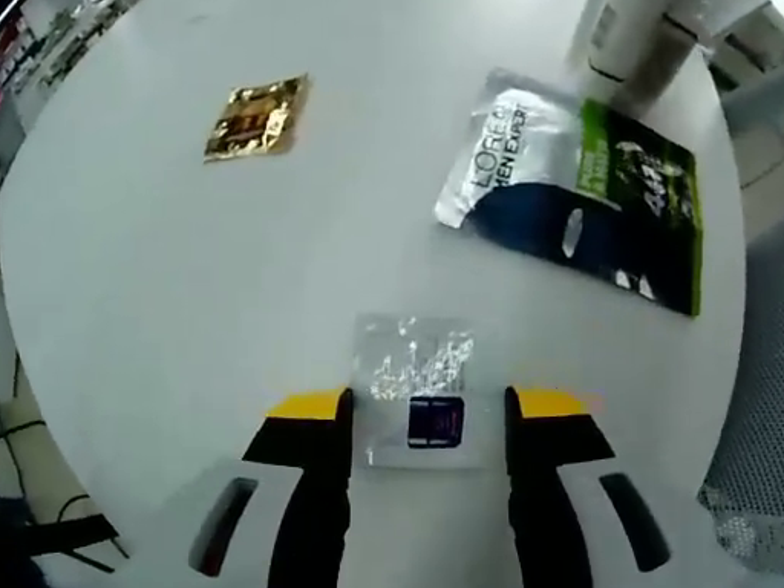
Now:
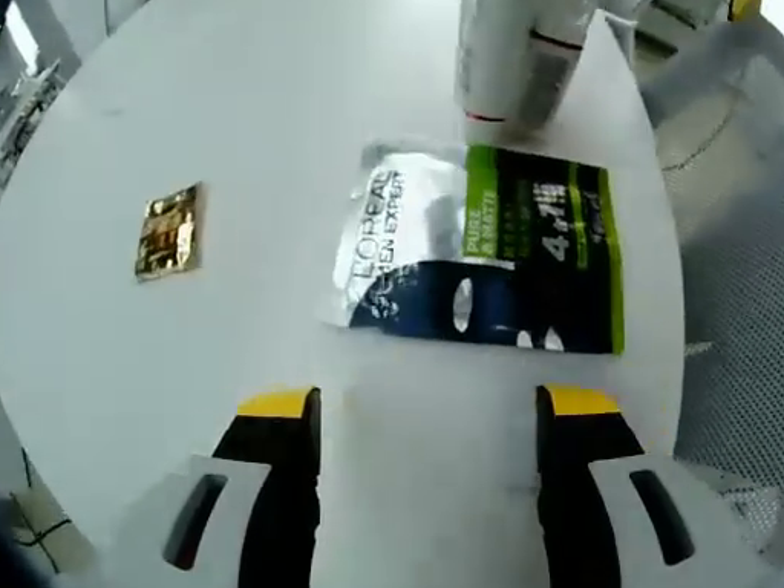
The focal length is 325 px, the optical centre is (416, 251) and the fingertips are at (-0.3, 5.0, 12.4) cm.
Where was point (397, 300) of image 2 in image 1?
[510, 214]
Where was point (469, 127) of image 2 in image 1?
[584, 84]
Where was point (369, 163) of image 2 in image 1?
[493, 89]
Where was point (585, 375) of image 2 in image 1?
[667, 330]
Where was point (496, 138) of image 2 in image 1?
[609, 99]
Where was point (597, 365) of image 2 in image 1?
[679, 322]
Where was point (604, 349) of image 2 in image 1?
[684, 310]
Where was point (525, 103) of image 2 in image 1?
[640, 74]
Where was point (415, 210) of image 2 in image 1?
[535, 139]
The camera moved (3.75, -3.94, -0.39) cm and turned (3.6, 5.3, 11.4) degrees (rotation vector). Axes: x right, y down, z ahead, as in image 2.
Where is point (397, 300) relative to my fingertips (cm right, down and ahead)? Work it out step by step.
Match in image 1: (510, 214)
Lens distortion: small
Without the rotation = (510, 214) rotated by (-3.6, -5.3, -11.4) degrees = (471, 221)
Disparity in y = 221 - 300 = -79 px
Pixels from centre = 221 - 251 = -30 px
Depth = (focal length * move down - pixels from centre * move ahead) / disparity = (325 * (-3.94) - (-30) * (-0.39)) / (-79) = (-1280.5 - 11.7) / (-79) = -1292.2 / (-79) = 16.4 cm
Right of the camera = (x - centre x) * depth / focal length = (397 - 416) * 16.4 / 325 = -1.0 cm
Down from the camera = (y - centre y) * depth / focal length = (300 - 251) * 16.4 / 325 = 2.5 cm
Offset = (right, down, depth) - fingertips = (-1.0, 2.5, 16.4) - (-0.3, 5.0, 12.4) = (-0.7, -2.5, 4.0) cm
Between the fingers? no
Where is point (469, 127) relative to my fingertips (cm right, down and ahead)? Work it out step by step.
Match in image 1: (584, 84)
Lens distortion: too large to triangulate
Depth ≈ 17.6 cm
Right of the camera ≈ 3.0 cm
Down from the camera ≈ -7.1 cm
Offset = (right, down, depth) - fingertips = (3.0, -7.1, 17.6) - (-0.3, 5.0, 12.4) = (3.3, -12.1, 5.2) cm
Between the fingers? no
